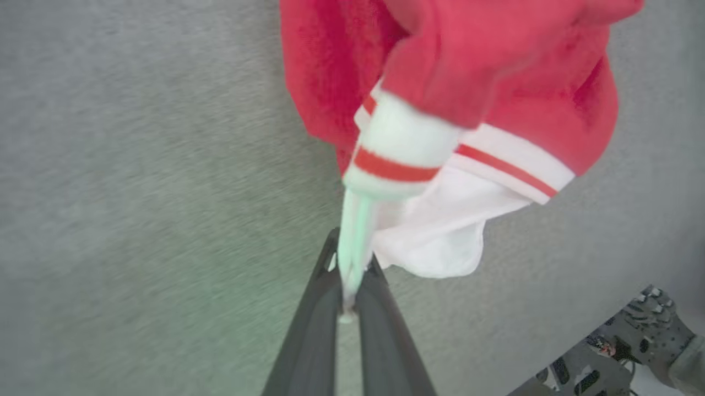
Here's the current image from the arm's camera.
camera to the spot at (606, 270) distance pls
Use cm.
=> 17.2
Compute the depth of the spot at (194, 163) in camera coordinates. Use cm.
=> 12.5
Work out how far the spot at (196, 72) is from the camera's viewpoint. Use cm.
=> 12.7
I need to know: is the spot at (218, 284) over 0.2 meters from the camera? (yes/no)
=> no
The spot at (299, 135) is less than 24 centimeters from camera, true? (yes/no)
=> yes
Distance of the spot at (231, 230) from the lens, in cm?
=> 12.7
